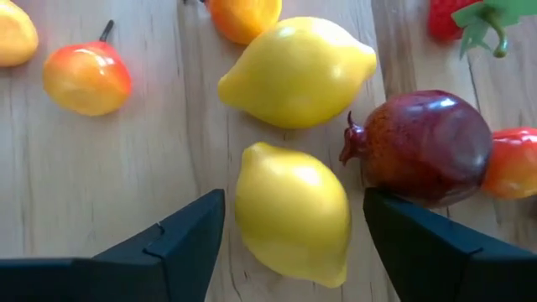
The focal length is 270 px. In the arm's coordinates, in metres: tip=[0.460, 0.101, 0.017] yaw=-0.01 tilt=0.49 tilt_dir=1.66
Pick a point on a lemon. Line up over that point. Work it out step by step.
Lemon: at (292, 212)
Where the gripper would land: (300, 196)
Error right in the image ≈ -0.004 m
Error up in the image ≈ -0.005 m
Image right, in the arm's axes = (cos(yaw), sin(yaw)) = (cos(-0.01), sin(-0.01)) = (1.000, -0.010)
Image up, in the arm's axes = (-sin(yaw), cos(yaw)) = (0.010, 1.000)
Move = error right × image right + error up × image up = -0.004 × (1.000, -0.010) + (-0.005) × (0.010, 1.000) = (-0.004, -0.005) m
Goal = tip + move = (0.460, 0.101) + (-0.004, -0.005) = (0.456, 0.096) m
Distance to move = √((-0.004)² + (-0.005)²) = 0.006 m
Lined up already (within 0.02 m)? 0.006 < 0.02, so yes
